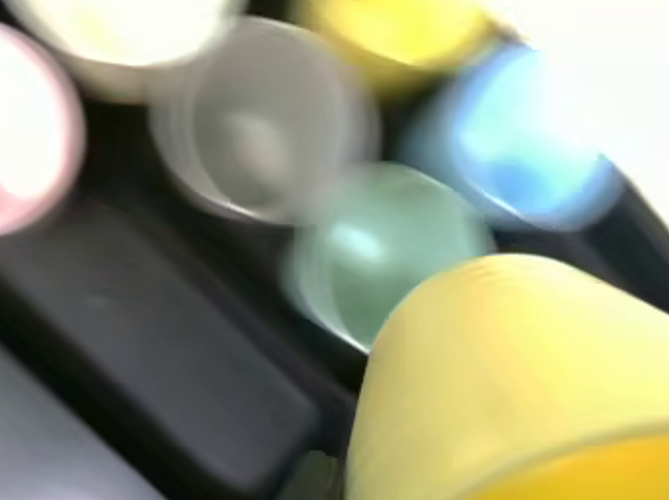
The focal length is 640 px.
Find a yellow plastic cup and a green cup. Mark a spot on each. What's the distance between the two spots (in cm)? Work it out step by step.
Yellow plastic cup: at (390, 4), depth ≈ 26.0 cm
Green cup: at (398, 229), depth ≈ 27.7 cm
Offset in the image plane ≈ 9.0 cm
Depth offset = 27.7 − 26.0 = 1.7 cm
Total distance = √(offset in the image plane² + depth offset²) = √(9.0² + 1.7²) = 9.2 cm
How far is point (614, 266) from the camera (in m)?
0.34
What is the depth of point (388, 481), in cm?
7.8
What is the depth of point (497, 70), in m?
0.27
